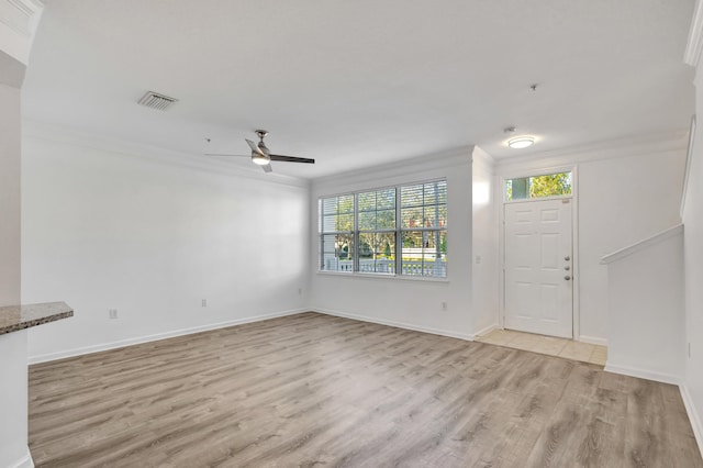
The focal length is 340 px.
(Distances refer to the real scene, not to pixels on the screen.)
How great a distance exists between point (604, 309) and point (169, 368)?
545 cm

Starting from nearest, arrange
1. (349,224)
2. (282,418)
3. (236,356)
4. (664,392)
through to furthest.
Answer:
(282,418) < (664,392) < (236,356) < (349,224)

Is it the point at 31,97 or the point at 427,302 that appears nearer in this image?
the point at 31,97

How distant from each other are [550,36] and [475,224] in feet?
9.94

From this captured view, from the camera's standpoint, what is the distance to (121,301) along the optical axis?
458cm

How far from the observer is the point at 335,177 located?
6758mm

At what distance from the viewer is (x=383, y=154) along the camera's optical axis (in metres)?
5.27

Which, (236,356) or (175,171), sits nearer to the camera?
(236,356)

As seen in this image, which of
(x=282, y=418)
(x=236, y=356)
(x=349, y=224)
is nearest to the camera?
(x=282, y=418)

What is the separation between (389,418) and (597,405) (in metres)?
1.78

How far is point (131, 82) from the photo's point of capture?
9.78 feet

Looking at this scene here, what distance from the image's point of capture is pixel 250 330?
18.0 feet

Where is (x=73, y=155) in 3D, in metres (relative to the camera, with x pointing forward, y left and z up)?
(4.24, 3.45, 0.97)

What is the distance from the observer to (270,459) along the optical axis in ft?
6.99

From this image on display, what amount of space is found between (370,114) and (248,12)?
1811 mm

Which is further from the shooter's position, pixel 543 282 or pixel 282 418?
pixel 543 282

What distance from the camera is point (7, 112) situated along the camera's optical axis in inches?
81.7

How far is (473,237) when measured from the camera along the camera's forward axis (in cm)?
500

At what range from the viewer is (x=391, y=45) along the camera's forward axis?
2.41 m

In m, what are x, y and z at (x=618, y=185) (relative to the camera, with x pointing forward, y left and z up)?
(4.54, -3.54, 0.65)

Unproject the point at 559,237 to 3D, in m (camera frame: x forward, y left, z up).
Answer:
(4.97, -3.02, -0.06)

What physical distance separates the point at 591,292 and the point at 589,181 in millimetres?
1529

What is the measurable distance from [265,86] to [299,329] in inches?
151
